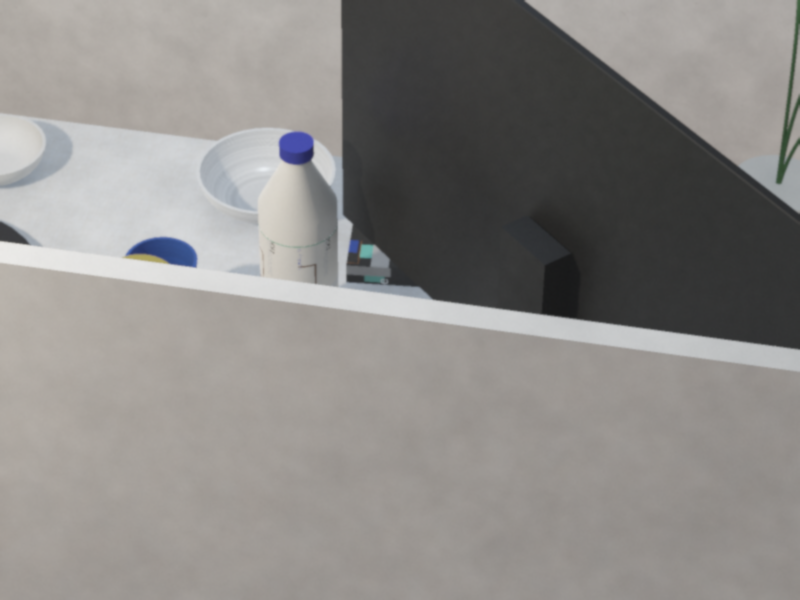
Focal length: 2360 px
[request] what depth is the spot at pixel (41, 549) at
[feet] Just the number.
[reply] 5.6
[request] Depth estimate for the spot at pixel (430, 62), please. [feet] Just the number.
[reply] 6.1
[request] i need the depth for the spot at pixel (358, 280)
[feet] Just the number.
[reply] 7.2
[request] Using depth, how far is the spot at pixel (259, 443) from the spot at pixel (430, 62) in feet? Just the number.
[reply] 1.3
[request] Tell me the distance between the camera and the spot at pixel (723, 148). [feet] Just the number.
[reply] 8.8
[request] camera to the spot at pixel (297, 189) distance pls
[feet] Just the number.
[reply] 6.6
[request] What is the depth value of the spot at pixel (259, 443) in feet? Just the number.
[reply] 5.2
